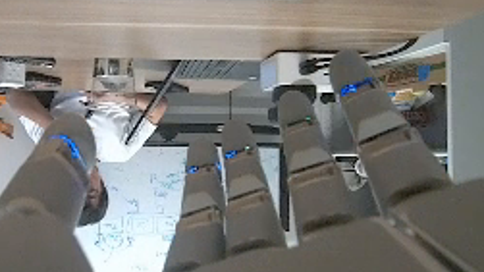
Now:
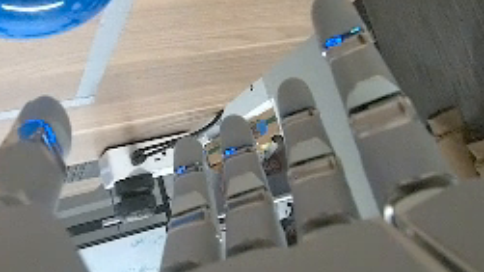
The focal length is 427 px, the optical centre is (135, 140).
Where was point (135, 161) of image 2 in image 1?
[304, 70]
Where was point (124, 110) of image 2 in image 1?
[321, 15]
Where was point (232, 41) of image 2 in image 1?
out of view
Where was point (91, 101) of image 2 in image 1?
out of view
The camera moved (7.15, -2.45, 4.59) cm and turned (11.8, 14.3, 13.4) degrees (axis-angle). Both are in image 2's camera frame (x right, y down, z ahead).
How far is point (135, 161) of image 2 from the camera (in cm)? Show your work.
Match in image 1: (304, 70)
Lens distortion: small, but non-square pixels can throw off triangulation
Estimated depth ≈ 62.3 cm
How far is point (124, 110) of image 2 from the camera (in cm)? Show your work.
Match in image 1: (321, 15)
Lens distortion: small, but non-square pixels can throw off triangulation
Estimated depth ≈ 48.3 cm
